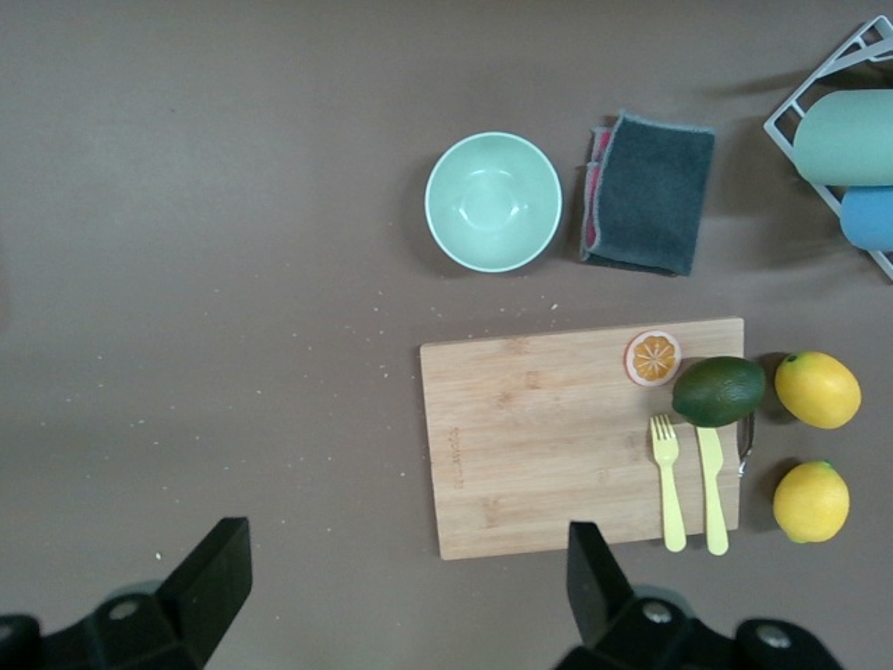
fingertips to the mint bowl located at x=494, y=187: 40.2 centimeters
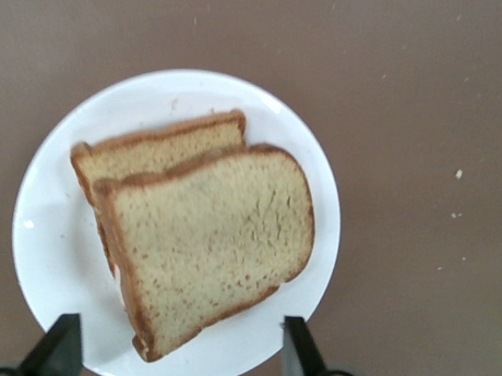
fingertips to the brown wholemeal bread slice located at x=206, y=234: 10.0 centimeters
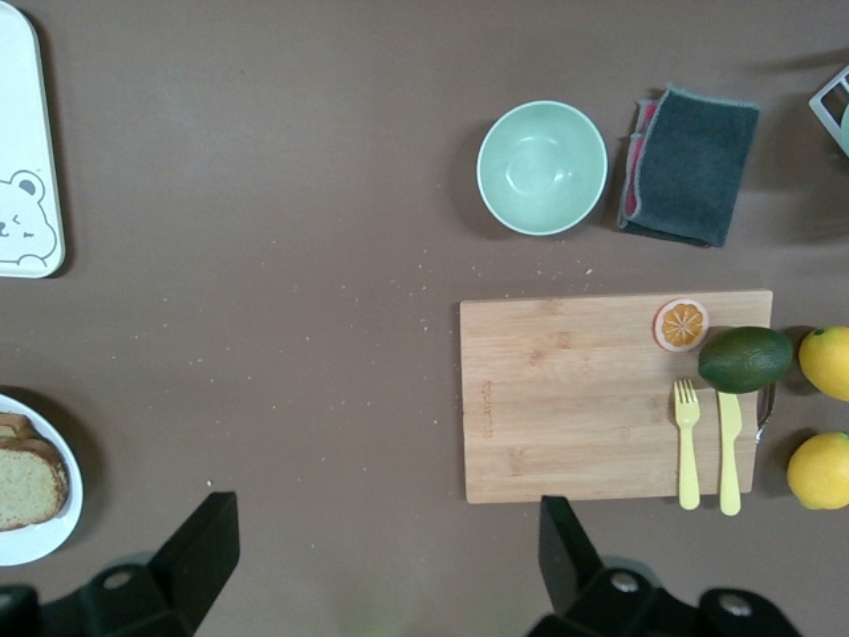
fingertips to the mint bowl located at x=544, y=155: 42.7 centimeters
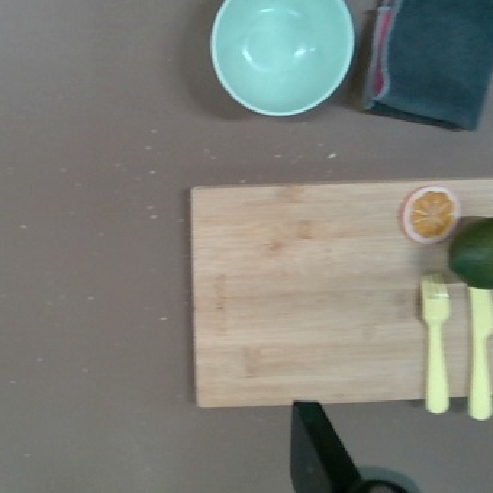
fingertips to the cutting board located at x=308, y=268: 42.6 centimeters
